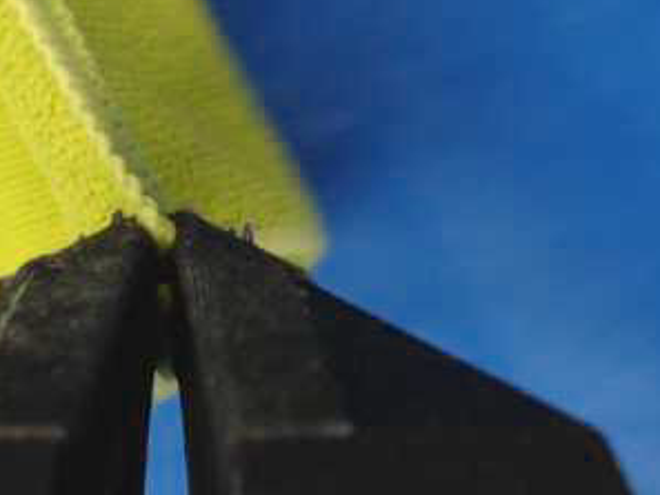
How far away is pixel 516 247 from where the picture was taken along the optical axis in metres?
0.25

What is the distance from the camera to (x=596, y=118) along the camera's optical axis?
0.826 ft

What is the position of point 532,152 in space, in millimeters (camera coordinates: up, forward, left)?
(16, 251, -34)

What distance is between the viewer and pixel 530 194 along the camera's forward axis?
0.25 meters

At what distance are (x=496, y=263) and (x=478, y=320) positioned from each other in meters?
0.01

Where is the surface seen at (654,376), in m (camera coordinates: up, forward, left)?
(-0.022, 0.252, -0.055)

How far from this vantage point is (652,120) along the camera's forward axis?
0.25 m

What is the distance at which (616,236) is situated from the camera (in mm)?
252

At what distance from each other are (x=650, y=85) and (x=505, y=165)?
0.093 ft

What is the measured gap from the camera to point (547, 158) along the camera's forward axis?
251 mm

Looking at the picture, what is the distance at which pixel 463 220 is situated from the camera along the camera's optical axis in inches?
9.87

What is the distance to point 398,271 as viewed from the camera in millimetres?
248

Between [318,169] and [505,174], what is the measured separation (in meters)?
0.03

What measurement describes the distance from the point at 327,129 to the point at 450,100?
0.85 inches

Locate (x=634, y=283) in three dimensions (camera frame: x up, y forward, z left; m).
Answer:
(-0.006, 0.252, -0.051)

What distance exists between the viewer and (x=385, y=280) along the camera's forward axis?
0.25 metres
